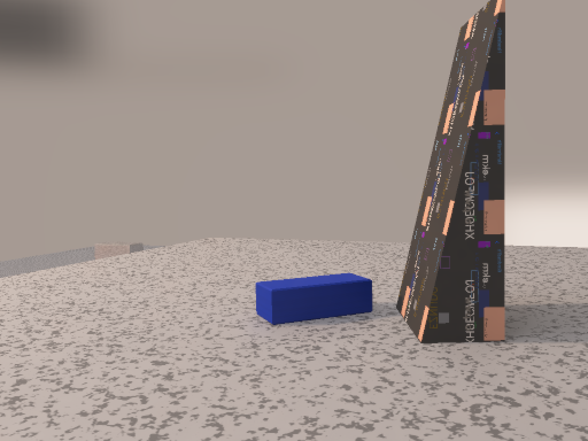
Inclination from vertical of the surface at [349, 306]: 0 degrees
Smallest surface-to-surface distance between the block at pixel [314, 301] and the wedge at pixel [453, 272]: 2.0 cm
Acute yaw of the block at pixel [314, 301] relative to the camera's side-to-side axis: 22 degrees
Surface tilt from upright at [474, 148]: 0 degrees
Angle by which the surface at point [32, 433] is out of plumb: 90 degrees
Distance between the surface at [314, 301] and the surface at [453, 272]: 10.8 cm
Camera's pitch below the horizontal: 4 degrees
